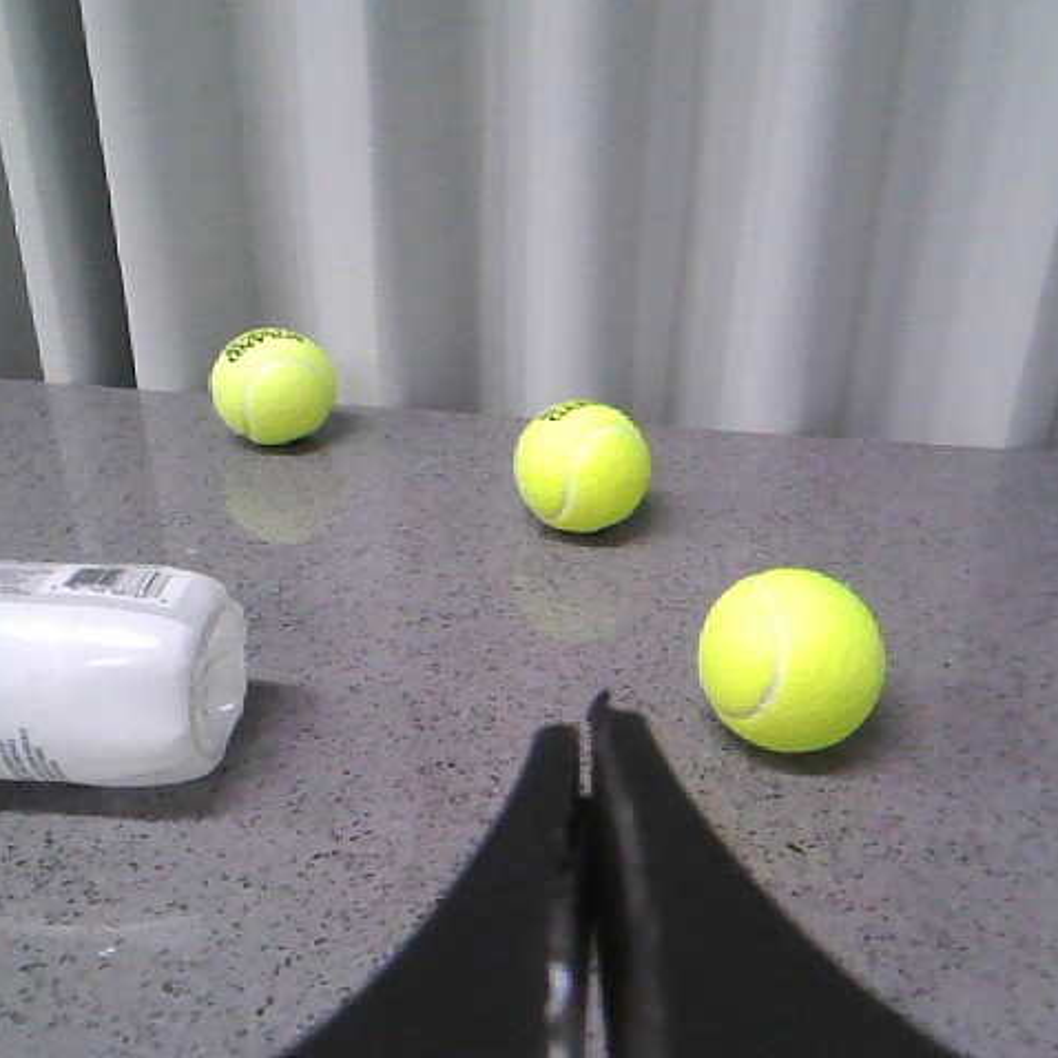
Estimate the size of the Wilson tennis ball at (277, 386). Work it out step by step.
Physical span: about 6.8 cm
Edge pixels: (211, 386), (335, 386)
Span in the image = 335 - 211 = 124 px
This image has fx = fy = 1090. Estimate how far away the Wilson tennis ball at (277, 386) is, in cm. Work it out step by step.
Distance from the camera = focal length * physical span / span in the image = 1090 * 6.8 / 124 = 59.8 cm
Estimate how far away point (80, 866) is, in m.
0.34
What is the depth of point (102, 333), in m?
0.72
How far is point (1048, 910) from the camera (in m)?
0.34
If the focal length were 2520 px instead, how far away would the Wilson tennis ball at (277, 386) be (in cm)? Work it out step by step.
Distance from the camera = focal length * physical span / span in the image = 2520 * 6.8 / 124 = 138.2 cm
